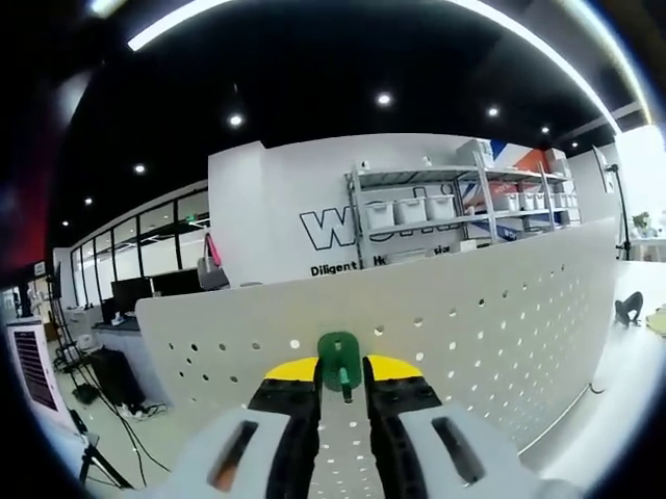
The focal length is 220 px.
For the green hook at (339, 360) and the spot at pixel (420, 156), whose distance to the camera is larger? spot at pixel (420, 156)
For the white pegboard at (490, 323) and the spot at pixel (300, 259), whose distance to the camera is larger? spot at pixel (300, 259)
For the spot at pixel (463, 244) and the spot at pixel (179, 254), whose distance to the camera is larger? spot at pixel (179, 254)
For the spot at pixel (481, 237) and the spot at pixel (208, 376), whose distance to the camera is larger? spot at pixel (481, 237)
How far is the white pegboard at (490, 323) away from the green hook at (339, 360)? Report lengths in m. 0.11
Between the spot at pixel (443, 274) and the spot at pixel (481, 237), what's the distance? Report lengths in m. 3.10
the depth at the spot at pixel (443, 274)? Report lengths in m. 0.13
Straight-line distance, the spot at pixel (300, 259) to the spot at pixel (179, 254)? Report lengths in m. 2.19
